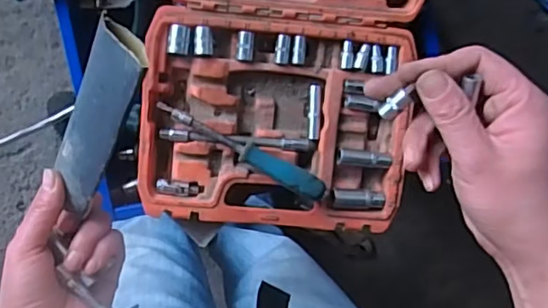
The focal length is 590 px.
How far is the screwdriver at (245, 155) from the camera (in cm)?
52.9
